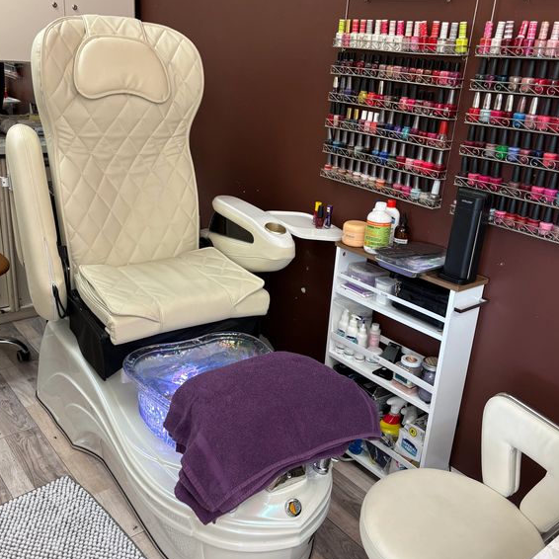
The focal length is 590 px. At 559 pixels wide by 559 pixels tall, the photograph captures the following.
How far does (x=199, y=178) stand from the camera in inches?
120

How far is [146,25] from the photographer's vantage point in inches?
85.5

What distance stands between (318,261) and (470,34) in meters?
1.05

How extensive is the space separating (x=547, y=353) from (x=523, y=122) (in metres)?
0.67

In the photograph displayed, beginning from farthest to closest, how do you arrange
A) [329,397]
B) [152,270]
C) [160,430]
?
[152,270] > [160,430] > [329,397]

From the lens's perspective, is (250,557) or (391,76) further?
(391,76)

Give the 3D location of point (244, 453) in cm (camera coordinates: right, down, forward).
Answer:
(-8, 40, 135)

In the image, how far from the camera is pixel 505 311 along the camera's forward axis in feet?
6.03

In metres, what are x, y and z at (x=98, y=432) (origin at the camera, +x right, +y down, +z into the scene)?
(-0.61, 0.51, 2.00)

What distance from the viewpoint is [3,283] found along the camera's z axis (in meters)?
2.99

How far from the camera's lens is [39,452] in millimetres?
2121

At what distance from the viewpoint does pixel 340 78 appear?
6.98 ft

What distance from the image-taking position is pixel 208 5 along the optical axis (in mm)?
2737

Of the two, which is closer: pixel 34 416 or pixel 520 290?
pixel 520 290

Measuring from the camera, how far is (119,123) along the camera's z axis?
2136 millimetres

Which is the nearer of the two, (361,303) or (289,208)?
(361,303)

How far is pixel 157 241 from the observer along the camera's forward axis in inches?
91.8

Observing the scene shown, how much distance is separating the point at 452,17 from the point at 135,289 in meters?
1.32

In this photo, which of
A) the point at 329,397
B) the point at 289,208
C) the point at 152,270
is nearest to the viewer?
the point at 329,397

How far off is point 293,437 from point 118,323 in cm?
69

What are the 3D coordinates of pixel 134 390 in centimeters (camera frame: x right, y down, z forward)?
(-48, 37, 196)

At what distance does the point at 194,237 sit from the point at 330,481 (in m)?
1.17

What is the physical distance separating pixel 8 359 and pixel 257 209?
1379 millimetres
